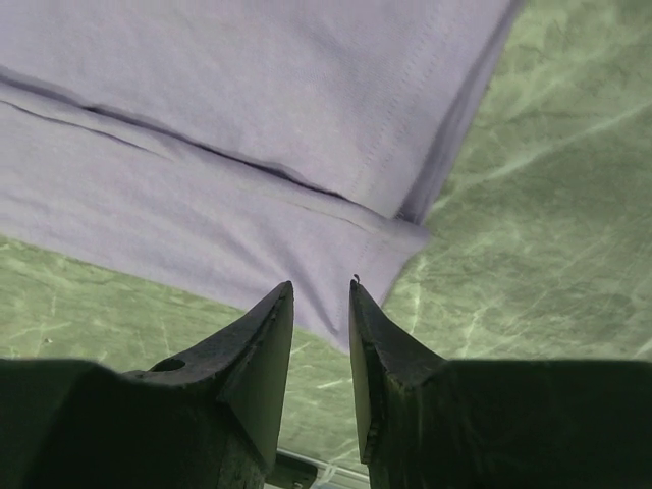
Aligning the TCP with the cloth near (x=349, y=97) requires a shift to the right.
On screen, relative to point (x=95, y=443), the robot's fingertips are higher.
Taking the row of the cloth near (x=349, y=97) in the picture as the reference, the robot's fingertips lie below it.
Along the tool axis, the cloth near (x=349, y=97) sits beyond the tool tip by 2.3 inches.
